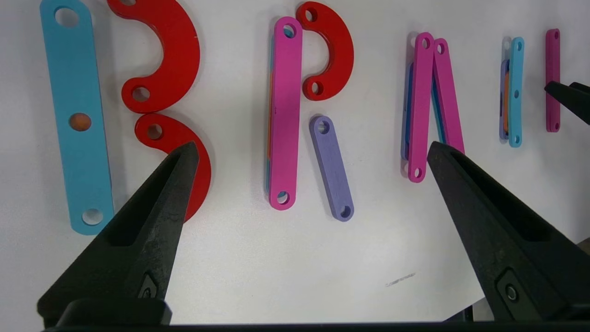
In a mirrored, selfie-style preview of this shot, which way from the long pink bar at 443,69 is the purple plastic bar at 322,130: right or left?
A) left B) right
B)
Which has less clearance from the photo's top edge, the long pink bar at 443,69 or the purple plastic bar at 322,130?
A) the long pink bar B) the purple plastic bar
A)
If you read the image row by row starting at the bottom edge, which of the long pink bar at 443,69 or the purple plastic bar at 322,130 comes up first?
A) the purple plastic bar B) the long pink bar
A)
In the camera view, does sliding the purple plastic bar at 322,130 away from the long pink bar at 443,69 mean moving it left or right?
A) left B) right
A)
